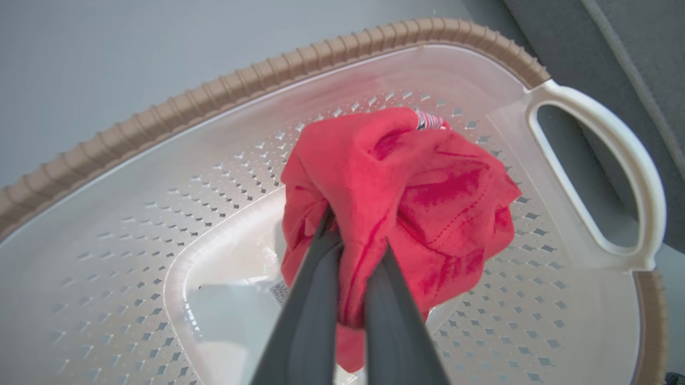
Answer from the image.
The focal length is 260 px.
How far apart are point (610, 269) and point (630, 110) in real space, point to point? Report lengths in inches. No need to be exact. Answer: 7 in
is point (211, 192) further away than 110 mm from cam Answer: yep
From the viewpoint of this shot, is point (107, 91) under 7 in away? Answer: nope
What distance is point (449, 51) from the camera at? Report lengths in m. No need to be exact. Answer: 0.13 m
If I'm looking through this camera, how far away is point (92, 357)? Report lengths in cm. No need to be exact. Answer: 12 cm
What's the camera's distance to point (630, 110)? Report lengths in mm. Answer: 230 mm
